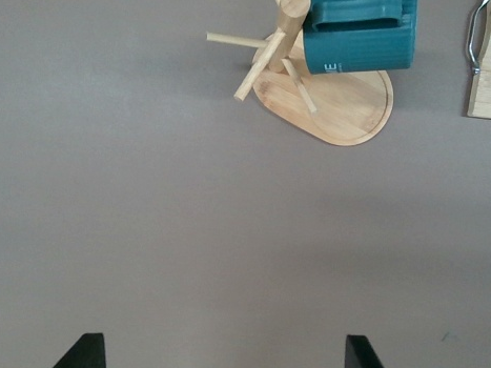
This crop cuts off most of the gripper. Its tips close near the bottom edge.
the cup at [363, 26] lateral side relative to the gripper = right
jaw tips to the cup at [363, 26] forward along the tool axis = 8.0 inches
